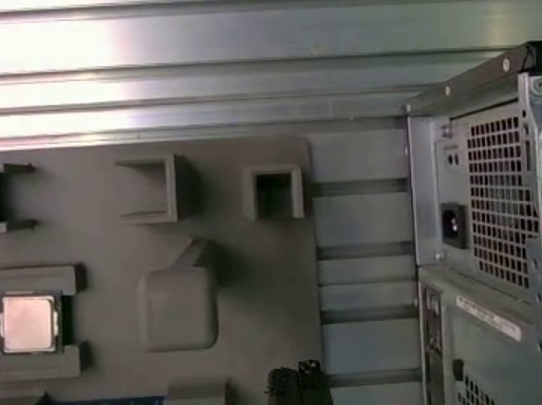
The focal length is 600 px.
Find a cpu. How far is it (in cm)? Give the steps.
Position in the image: (29, 323)
Endpoints: (0, 324), (59, 324)
Size in the image = 59 − 0 = 59 px
Physical size ≈ 3.4 cm
Distance from the camera = focal length × physical size / size in the image = 600 × 3.4 / 59 = 34.6 cm
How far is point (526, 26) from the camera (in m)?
0.381
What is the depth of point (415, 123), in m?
0.368
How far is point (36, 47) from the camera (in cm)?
37.4
